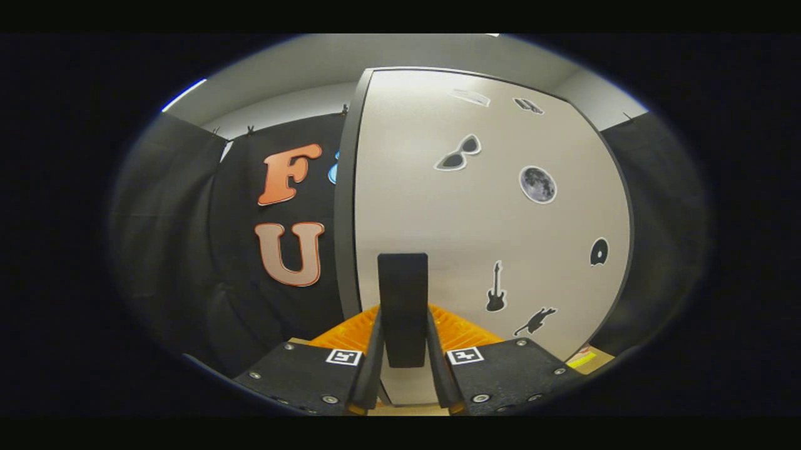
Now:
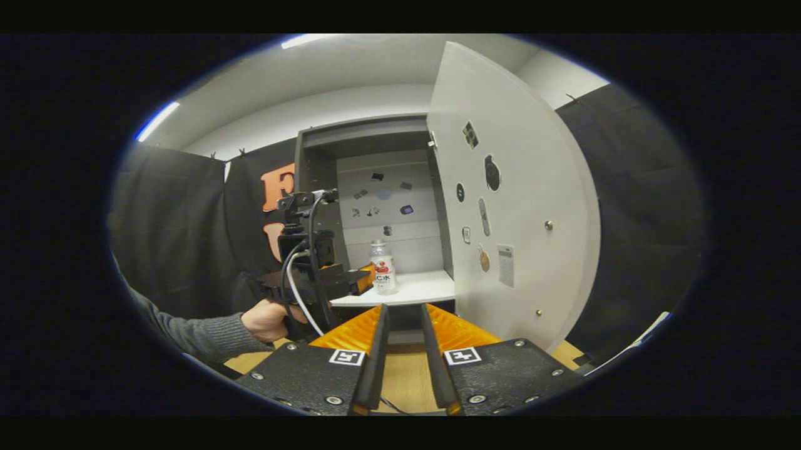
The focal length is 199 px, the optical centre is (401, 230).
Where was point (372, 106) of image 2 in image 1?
hidden
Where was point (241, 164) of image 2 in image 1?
[244, 143]
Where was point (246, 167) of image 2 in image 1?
[249, 148]
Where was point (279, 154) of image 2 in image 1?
[295, 134]
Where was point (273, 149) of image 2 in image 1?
[289, 128]
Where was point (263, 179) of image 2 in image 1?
[267, 161]
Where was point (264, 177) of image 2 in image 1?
[269, 160]
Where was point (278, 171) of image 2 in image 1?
[290, 153]
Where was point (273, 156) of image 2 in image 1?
[287, 136]
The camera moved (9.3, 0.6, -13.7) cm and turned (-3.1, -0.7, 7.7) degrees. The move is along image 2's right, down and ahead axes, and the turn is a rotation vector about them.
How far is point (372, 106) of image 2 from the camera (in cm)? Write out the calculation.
Same point in image 1: hidden, so can't triangulate
Depth by eye: about 104.7 cm
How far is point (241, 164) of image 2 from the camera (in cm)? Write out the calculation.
Same point in image 1: (244, 143)
Lens distortion: too large to triangulate
Depth by eye: about 72.5 cm
